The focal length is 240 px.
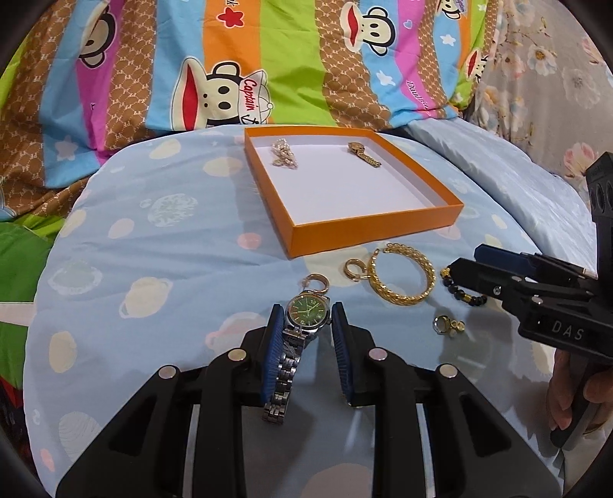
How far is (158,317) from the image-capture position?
0.410 feet

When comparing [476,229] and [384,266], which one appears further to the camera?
[476,229]

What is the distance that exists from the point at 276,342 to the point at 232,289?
0.228 feet

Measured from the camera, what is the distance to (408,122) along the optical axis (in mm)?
490

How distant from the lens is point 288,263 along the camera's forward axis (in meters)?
0.172

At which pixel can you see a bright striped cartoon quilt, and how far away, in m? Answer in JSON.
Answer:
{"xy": [267, 57], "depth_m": 0.383}

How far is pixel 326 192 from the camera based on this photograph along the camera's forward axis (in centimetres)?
24.6

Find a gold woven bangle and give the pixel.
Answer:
(402, 299)

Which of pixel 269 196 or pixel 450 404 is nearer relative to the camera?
pixel 450 404

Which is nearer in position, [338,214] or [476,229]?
[338,214]

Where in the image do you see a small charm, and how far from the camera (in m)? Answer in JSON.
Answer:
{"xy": [446, 326], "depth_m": 0.147}

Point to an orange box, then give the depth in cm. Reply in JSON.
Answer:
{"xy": [367, 233], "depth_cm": 18.8}

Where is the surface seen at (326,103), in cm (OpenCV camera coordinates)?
(4.7, -33.7, 46.8)

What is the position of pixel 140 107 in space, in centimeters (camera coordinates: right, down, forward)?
(-33.3, -28.4, 32.1)

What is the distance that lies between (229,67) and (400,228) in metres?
0.460

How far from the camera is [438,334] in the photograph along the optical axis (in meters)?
0.143

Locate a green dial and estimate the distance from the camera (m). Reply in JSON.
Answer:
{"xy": [306, 312], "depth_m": 0.124}

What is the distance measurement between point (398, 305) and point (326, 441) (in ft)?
0.345

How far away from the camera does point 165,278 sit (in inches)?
5.71

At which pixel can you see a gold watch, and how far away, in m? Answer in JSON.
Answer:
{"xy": [360, 153], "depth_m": 0.323}

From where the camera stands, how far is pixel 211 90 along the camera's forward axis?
34.9cm

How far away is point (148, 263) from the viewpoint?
150 millimetres

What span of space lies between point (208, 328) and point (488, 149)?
2.686 ft
